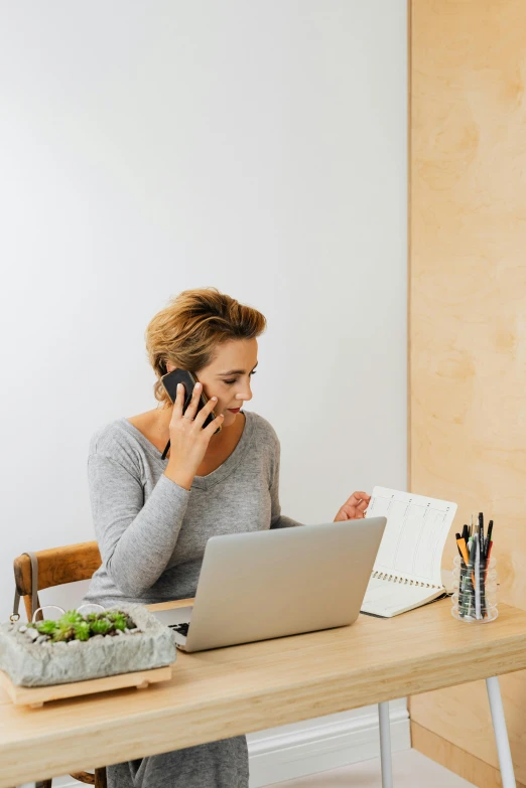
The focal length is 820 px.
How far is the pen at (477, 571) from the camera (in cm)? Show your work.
Opposite edges: (476, 533), (478, 620)
Physical span across the view ≈ 14.5 cm
Span in the image = √((478 − 476)² + (620 − 533)²) = 87 px
Depth = focal length × physical span / span in the image = 820 × 14.5 / 87 = 136.7 cm
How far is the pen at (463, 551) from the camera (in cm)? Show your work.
Opposite edges: (458, 533), (467, 565)
Physical span across the view ≈ 5.6 cm
Span in the image = √((467 − 458)² + (565 − 533)²) = 33 px
Depth = focal length × physical span / span in the image = 820 × 5.6 / 33 = 139.2 cm
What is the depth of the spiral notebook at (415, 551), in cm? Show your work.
Opposite edges: (389, 488), (389, 617)
Physical span across the view ≈ 24.2 cm
Span in the image = 617 − 488 = 129 px
Depth = focal length × physical span / span in the image = 820 × 24.2 / 129 = 153.8 cm
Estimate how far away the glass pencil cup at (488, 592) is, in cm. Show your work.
Opposite edges: (459, 555), (459, 620)
Physical span across the view ≈ 10.9 cm
Span in the image = 620 − 555 = 65 px
Depth = focal length × physical span / span in the image = 820 × 10.9 / 65 = 137.5 cm
